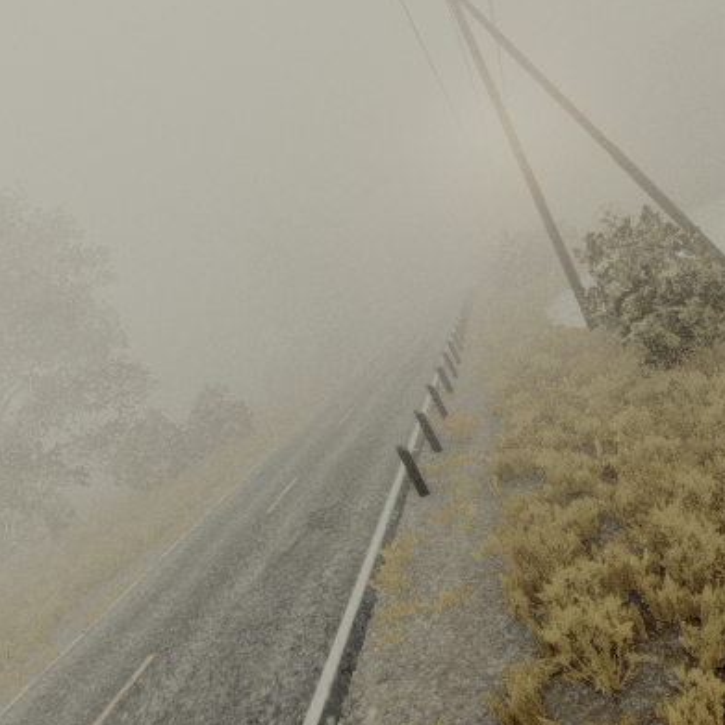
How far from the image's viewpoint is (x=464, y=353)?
25460mm

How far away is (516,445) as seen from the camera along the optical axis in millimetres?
11424

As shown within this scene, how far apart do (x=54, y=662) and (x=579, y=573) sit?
10714mm

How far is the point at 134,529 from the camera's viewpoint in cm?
2156

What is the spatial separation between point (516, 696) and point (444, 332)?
1211 inches

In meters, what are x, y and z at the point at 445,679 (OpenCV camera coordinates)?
(0.81, 3.16, 6.29)

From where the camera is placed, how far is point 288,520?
13.2 m

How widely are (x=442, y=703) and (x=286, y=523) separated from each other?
292 inches

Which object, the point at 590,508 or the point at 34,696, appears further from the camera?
the point at 34,696

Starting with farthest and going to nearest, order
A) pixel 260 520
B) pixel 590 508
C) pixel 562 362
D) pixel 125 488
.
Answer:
pixel 125 488
pixel 562 362
pixel 260 520
pixel 590 508

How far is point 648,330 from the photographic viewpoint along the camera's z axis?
1066 cm

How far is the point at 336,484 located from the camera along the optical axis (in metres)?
14.2

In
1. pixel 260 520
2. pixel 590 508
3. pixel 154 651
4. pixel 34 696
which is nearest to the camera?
pixel 590 508

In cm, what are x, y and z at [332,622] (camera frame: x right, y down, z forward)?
(-43, 340, 812)

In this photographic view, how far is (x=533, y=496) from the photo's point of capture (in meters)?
9.17

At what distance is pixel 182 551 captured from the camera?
15162mm

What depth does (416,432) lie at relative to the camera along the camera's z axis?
621 inches

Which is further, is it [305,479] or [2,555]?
[2,555]

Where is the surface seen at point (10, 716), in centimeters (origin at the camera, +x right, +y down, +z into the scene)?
(-598, 595, 1014)

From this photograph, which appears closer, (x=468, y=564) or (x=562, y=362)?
(x=468, y=564)

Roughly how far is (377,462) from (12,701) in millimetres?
8518
